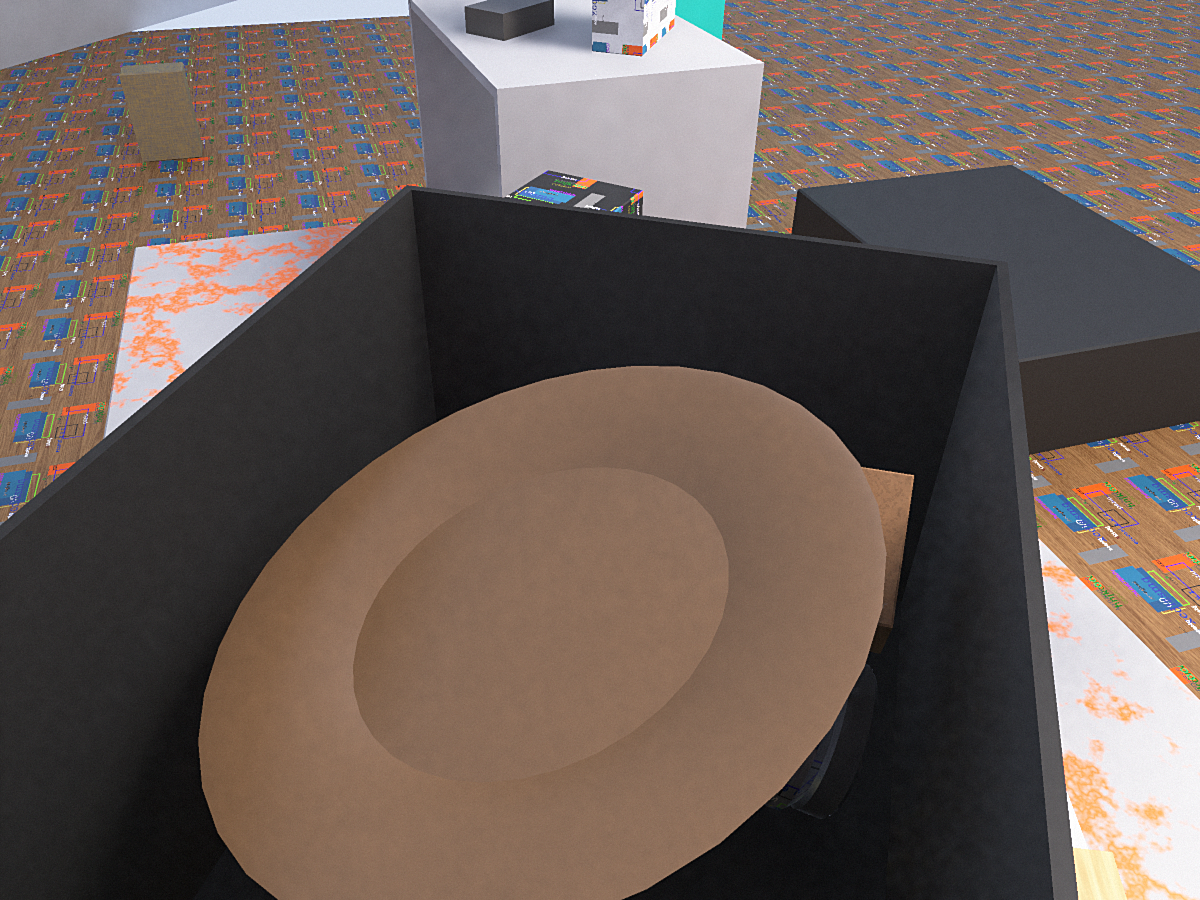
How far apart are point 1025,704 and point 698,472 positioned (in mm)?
140

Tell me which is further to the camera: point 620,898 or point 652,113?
point 652,113

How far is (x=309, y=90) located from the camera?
3524 mm

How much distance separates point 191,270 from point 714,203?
1.645 ft

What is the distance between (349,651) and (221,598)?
0.290ft

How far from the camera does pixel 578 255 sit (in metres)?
0.498

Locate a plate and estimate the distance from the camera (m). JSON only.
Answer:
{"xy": [545, 645], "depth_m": 0.319}

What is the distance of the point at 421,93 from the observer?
895 mm

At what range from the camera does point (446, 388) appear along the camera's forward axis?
574 mm

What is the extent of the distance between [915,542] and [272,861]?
386mm

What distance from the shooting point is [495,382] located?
56.1 cm

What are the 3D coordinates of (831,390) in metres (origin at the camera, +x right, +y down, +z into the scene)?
(0.120, -0.031, 0.502)

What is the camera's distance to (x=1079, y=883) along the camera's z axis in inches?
15.88

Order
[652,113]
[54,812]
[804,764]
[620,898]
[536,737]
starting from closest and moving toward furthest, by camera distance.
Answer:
[620,898] < [536,737] < [54,812] < [804,764] < [652,113]

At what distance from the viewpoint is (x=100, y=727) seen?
343mm

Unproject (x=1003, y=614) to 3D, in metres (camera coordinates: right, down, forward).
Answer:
(0.124, 0.050, 0.297)

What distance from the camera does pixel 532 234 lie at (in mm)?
498
